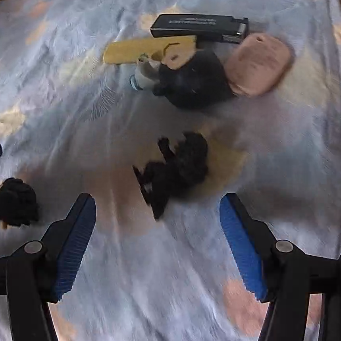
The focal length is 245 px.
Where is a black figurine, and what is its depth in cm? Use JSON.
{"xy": [176, 171], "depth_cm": 12.9}
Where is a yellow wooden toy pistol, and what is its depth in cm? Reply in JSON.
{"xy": [148, 50], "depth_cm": 18.6}
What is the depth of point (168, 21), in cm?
19.7
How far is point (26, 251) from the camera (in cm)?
6.9
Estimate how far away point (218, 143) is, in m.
0.142
